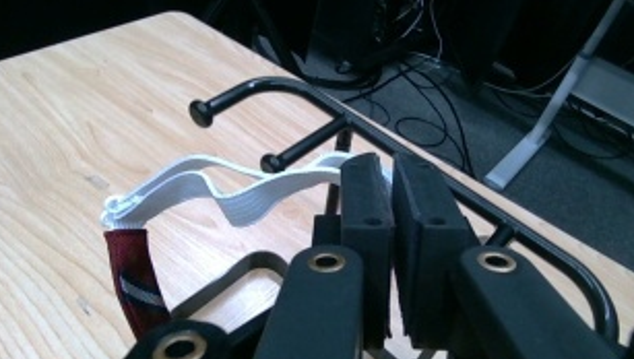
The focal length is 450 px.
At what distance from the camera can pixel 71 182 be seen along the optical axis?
1.357ft

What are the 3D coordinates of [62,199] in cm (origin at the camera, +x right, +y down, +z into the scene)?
(-21.7, 1.7, 39.9)

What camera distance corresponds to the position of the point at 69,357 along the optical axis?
306 millimetres

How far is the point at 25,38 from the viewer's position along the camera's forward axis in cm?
126.3

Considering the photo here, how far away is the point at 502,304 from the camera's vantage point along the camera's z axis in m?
0.060

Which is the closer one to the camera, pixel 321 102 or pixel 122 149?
pixel 321 102

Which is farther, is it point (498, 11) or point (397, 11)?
point (397, 11)

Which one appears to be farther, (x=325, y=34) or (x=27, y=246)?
(x=325, y=34)

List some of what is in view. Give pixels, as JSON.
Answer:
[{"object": "white strap", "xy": [224, 188]}, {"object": "red bow tie", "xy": [133, 285]}]

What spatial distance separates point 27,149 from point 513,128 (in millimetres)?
1615

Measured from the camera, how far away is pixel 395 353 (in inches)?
12.94

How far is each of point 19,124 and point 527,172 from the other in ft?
4.739

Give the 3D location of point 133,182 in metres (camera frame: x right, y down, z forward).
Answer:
(-0.167, 0.003, 0.422)

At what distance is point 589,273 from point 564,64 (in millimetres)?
1835

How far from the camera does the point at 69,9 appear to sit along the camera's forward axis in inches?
51.23

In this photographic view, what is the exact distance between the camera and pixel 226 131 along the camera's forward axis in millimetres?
489

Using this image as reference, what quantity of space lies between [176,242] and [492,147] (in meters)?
1.417

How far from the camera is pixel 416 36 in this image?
6.049 ft
